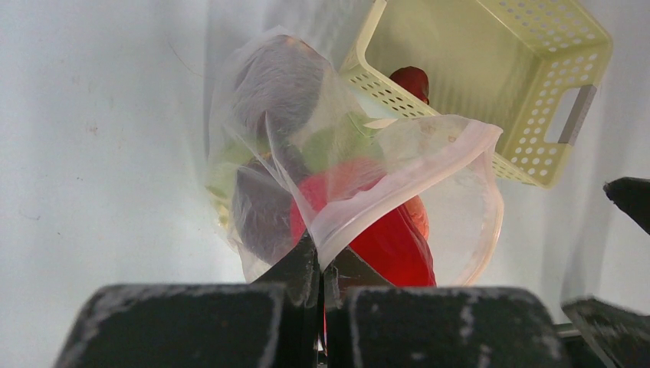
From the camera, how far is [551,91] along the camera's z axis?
44.4 centimetres

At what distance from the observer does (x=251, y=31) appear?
342 millimetres

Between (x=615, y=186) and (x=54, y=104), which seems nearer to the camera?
(x=615, y=186)

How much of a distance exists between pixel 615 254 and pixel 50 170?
0.84 meters

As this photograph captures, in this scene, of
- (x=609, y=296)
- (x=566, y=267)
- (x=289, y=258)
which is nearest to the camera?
(x=289, y=258)

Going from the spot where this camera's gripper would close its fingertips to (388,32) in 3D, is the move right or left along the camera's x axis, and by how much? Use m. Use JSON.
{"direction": "right", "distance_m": 0.074}

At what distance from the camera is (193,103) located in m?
0.33

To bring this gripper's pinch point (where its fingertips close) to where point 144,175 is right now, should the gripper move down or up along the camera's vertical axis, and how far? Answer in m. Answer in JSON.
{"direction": "up", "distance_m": 0.027}

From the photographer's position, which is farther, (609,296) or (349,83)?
(609,296)

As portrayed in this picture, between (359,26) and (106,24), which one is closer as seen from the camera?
(106,24)

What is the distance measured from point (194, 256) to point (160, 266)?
0.03 metres

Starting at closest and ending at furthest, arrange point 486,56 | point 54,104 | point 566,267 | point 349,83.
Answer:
point 54,104 → point 349,83 → point 486,56 → point 566,267

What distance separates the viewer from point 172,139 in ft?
1.07

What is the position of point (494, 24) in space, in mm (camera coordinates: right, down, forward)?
(226, -217, 443)

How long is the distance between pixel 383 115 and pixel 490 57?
186 millimetres

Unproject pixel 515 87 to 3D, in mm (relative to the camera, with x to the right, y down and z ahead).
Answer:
(269, -139, 468)

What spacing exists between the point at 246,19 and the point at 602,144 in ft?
1.95

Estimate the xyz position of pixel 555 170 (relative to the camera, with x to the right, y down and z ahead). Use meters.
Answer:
(0.277, -0.017, 0.397)

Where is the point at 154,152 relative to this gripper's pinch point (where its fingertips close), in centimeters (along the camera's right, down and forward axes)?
(-16.8, -5.1, 17.2)

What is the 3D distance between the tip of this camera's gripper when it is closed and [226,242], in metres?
0.23

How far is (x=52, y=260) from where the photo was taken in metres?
0.30

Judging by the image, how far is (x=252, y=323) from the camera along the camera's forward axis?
0.104 ft

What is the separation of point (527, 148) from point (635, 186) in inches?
11.35

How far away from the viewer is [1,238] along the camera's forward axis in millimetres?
286

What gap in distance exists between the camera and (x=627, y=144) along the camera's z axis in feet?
1.87

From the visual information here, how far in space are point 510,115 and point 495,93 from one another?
42 mm

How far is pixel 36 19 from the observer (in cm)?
28.1
